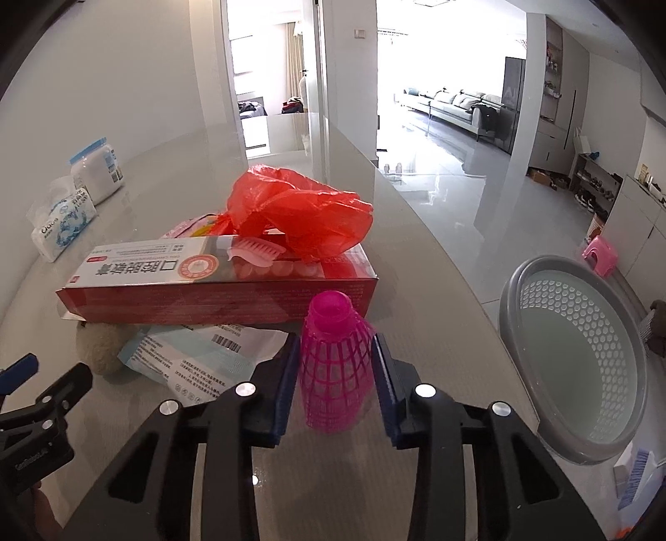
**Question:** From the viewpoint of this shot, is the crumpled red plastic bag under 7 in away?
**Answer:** Yes.

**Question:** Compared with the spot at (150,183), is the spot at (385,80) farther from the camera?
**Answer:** Yes.

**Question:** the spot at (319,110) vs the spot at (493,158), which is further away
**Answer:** The spot at (493,158).

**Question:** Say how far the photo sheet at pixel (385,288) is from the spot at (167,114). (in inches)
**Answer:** Not in frame.

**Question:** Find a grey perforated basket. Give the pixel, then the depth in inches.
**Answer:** (516,291), 8.3 in

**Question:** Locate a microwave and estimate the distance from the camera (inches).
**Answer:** No microwave in view.

